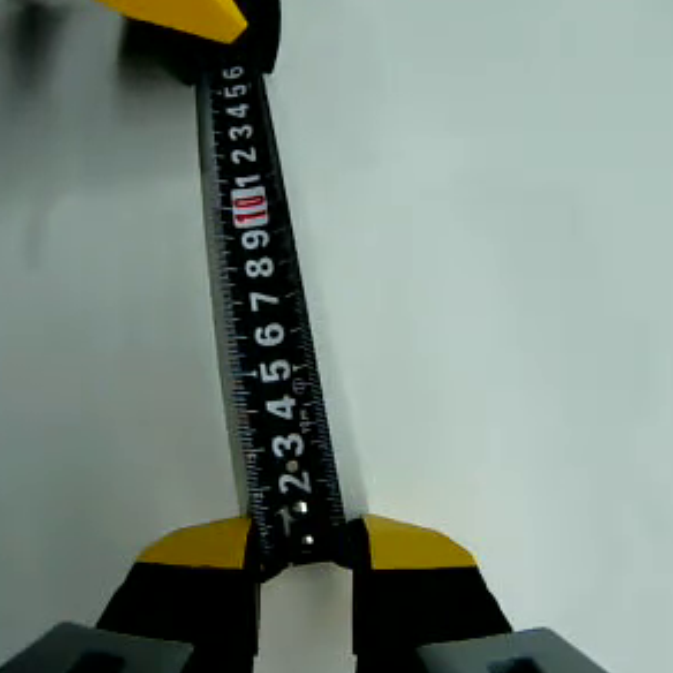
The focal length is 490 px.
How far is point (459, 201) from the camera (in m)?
0.16
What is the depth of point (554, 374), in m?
0.14
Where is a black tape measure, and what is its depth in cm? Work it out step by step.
Location: (268, 358)
Opposite edges: (218, 326), (304, 311)
Size in pixels = sqrt((304 - 218)^2 + (326 - 311)^2) = 87 px
True size: about 2.3 cm
Distance from the camera = focal length * true size / size in pixels = 490 * 2.3 / 87 = 13.0 cm
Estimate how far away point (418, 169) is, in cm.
16.4
